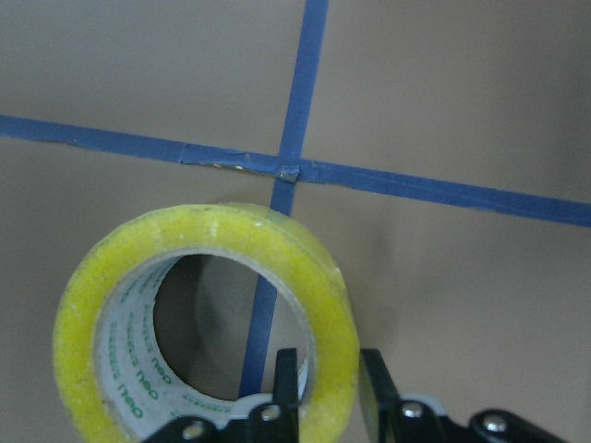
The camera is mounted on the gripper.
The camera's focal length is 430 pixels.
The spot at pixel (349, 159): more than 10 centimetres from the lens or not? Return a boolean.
true

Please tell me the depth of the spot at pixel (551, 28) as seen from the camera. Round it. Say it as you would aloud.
eighteen centimetres

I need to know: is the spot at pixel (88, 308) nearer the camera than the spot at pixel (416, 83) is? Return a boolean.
true

